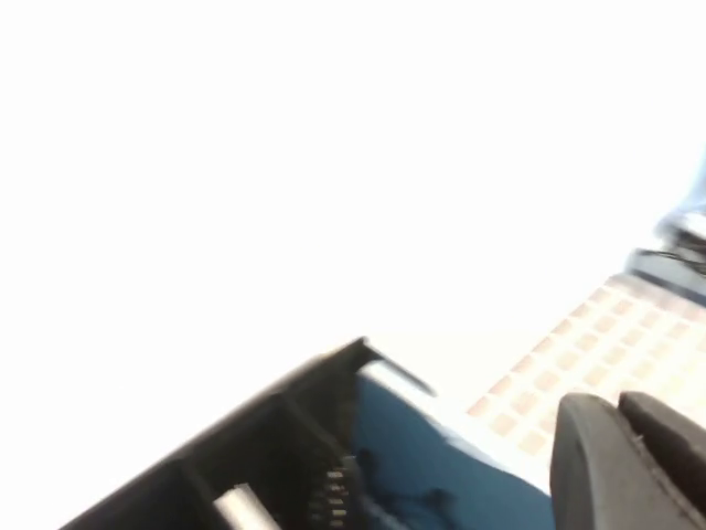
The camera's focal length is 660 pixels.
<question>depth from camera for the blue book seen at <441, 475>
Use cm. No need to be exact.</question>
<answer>~47 centimetres</answer>
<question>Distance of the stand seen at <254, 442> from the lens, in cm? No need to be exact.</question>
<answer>~47 centimetres</answer>
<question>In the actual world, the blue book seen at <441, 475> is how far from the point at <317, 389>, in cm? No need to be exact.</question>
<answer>~11 centimetres</answer>
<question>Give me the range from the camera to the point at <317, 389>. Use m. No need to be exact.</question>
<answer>~0.49 metres</answer>
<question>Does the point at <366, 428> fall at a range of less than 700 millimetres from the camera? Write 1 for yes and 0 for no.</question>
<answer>1</answer>
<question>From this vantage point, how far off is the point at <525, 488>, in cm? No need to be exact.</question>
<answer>~42 centimetres</answer>
